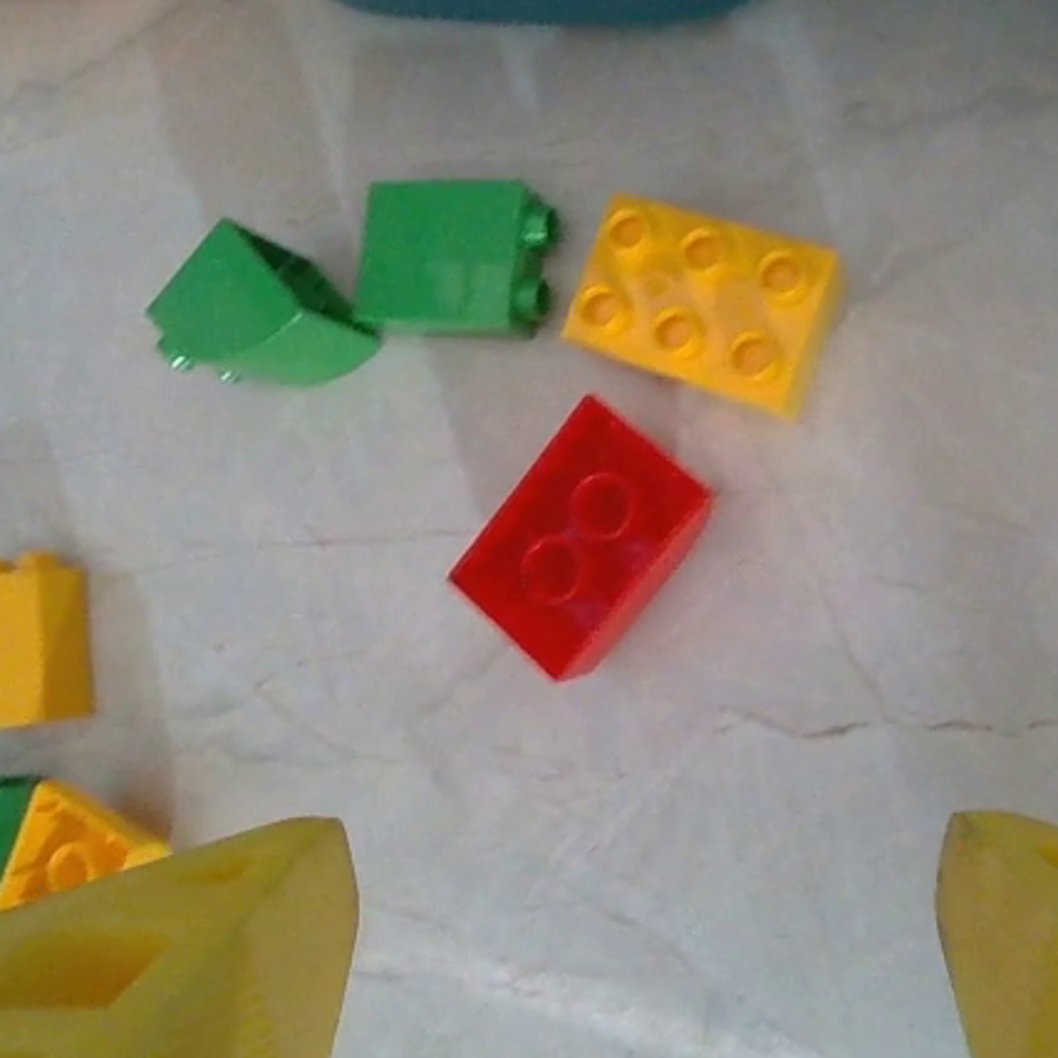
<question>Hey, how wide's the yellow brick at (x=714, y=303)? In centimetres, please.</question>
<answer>3.2 cm</answer>
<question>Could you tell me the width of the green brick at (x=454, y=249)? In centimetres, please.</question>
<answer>3.9 cm</answer>
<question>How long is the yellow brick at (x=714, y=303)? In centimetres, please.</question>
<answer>4.8 cm</answer>
